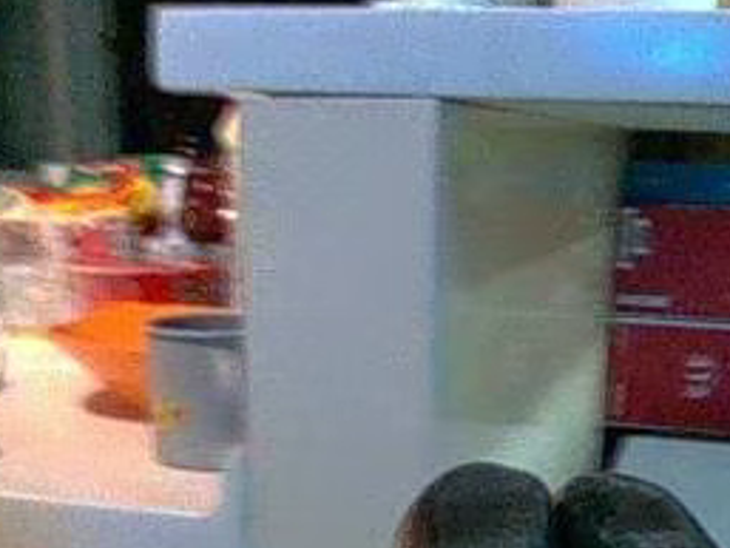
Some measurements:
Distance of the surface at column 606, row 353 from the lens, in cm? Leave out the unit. 100.2
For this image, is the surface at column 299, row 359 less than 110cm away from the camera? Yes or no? Yes.
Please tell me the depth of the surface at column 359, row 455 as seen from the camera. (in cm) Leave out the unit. 51.2
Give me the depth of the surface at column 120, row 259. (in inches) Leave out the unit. 41.7
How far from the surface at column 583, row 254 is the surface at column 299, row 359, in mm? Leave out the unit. 390
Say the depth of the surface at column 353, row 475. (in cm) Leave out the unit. 51.5
